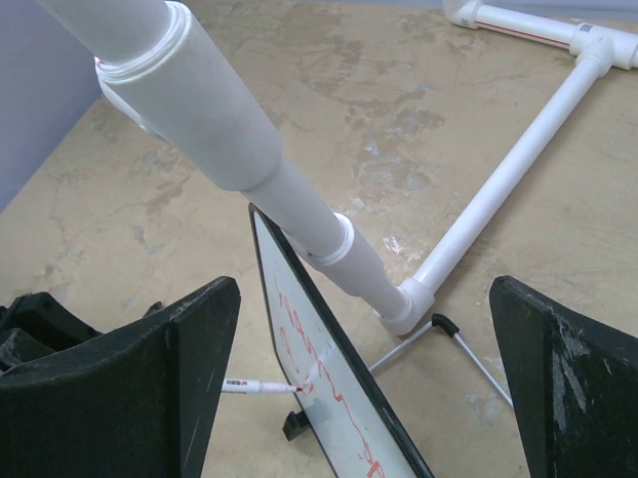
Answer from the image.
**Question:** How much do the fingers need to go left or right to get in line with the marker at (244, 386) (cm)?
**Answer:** 9.4 cm left

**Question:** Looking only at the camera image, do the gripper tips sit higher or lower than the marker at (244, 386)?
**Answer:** higher

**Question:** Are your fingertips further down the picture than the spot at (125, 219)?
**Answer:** yes

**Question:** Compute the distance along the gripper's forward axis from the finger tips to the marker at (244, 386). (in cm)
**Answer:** 7.0 cm

